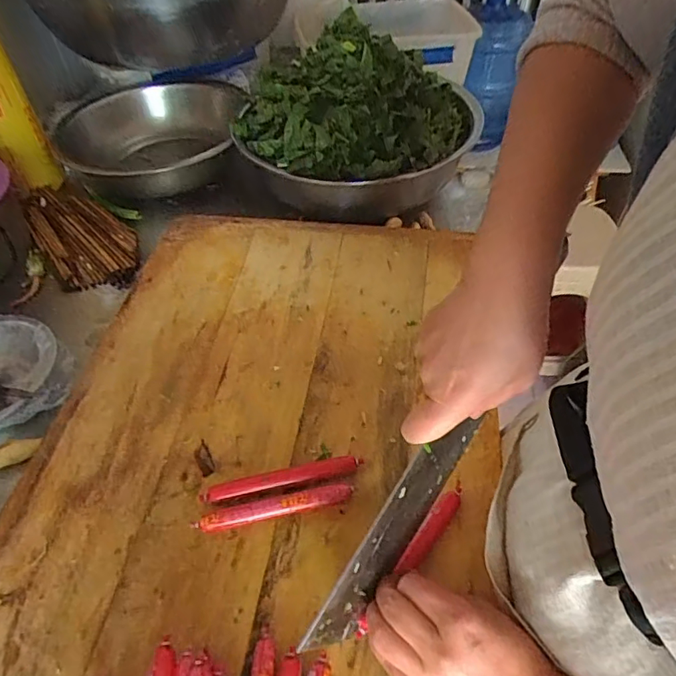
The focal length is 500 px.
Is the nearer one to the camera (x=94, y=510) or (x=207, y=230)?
(x=94, y=510)

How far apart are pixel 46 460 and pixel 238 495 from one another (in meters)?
0.198

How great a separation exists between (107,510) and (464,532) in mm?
314

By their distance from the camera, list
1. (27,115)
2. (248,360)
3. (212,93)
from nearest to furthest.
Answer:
(248,360)
(27,115)
(212,93)

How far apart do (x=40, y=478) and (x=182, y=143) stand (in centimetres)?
78.6

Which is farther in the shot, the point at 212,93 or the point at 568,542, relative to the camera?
the point at 212,93

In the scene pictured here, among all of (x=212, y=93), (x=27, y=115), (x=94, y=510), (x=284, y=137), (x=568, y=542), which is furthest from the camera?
(x=212, y=93)

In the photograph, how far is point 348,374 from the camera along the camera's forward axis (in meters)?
0.539

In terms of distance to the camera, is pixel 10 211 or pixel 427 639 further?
pixel 10 211

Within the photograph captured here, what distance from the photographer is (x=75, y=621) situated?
394 mm

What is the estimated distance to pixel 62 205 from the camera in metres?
0.848

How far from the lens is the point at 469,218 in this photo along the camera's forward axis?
1.538m

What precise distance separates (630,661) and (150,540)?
1.170ft

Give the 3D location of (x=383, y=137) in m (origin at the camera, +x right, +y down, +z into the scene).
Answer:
(0.060, -0.265, 0.666)

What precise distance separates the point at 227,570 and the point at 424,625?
175mm

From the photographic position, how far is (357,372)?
53.9 cm

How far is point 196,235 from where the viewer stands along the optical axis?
0.712 metres

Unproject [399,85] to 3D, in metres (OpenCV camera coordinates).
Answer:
(0.084, -0.346, 0.692)

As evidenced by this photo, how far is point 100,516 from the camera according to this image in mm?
447

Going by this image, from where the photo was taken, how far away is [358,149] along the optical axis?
0.656 metres

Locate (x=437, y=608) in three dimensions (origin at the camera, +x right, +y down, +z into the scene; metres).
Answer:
(0.065, 0.177, 0.329)

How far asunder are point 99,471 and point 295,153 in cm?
47.1

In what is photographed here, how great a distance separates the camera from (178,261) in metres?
0.671
